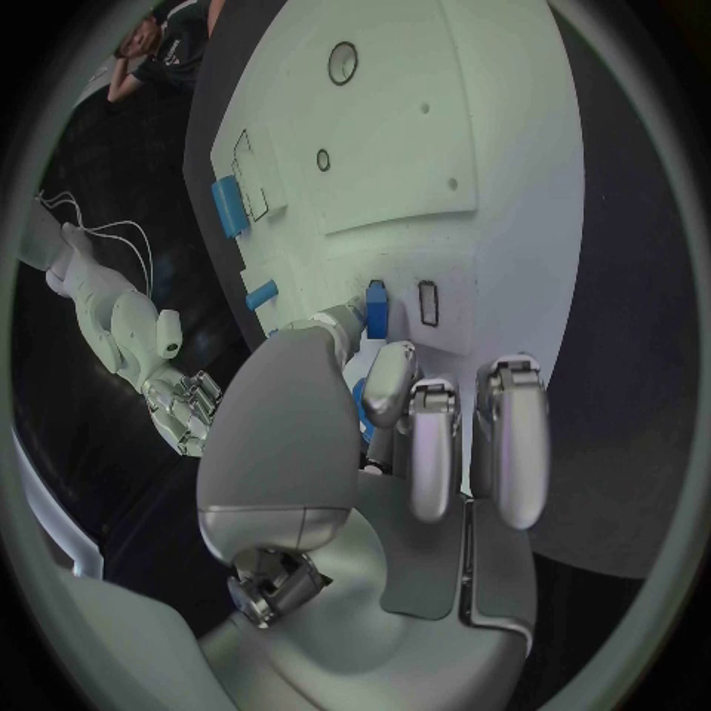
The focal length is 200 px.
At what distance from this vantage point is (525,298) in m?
0.08

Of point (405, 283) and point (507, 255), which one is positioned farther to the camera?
point (405, 283)

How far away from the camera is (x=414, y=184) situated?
8.6 cm

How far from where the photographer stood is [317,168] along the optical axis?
11.5 centimetres

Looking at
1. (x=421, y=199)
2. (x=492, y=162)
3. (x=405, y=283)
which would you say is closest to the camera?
(x=492, y=162)

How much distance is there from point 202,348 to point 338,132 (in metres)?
1.38

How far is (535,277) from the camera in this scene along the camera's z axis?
0.07 metres

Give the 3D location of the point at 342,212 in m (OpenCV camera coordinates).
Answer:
(-0.011, -0.078, 0.123)

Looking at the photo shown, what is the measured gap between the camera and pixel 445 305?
112 mm

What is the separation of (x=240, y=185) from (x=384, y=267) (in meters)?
0.20

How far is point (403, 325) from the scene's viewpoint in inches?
5.48

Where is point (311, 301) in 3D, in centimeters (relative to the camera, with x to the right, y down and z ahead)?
(-5.3, -4.9, 21.9)

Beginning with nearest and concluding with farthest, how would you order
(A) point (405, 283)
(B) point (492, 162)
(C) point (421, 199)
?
(B) point (492, 162) → (C) point (421, 199) → (A) point (405, 283)

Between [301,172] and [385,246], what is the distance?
0.09 metres

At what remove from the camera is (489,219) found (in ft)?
0.25

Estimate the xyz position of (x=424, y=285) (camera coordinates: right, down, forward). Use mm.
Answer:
(39, -34, 113)

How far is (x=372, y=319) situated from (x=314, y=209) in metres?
0.08

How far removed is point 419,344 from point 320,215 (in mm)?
108

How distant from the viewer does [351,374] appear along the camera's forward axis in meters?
0.24

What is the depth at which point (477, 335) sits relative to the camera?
111 mm

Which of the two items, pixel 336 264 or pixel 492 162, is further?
pixel 336 264

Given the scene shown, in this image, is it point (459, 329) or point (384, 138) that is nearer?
point (384, 138)

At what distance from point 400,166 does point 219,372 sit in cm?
142.1
